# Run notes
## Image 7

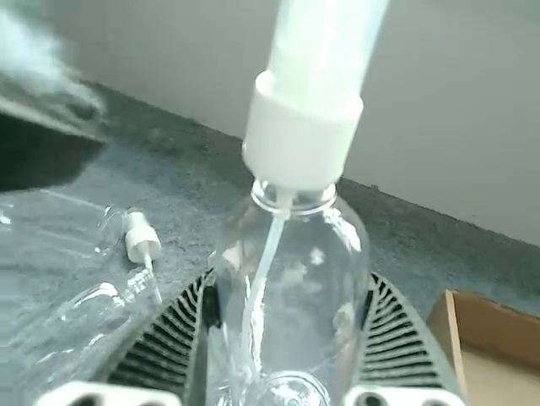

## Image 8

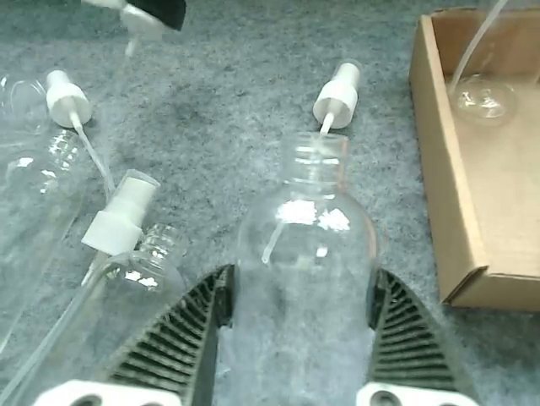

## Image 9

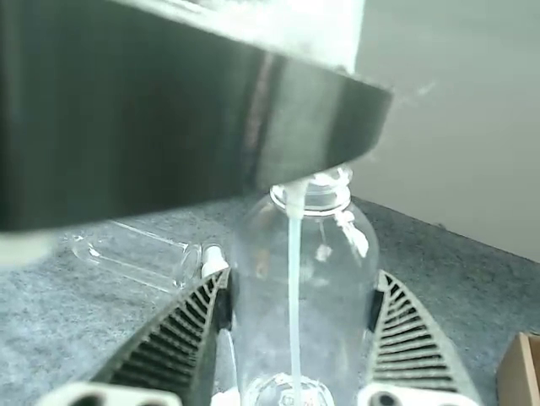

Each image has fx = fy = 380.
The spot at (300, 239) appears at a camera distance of 3.8 in.
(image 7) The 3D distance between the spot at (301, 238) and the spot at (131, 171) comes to 12.8 in.
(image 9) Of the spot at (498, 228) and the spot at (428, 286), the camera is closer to the spot at (428, 286).
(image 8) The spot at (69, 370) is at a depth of 6.5 in.
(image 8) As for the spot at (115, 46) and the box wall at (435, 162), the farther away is the spot at (115, 46).
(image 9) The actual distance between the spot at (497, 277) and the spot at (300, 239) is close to 13.9 in.
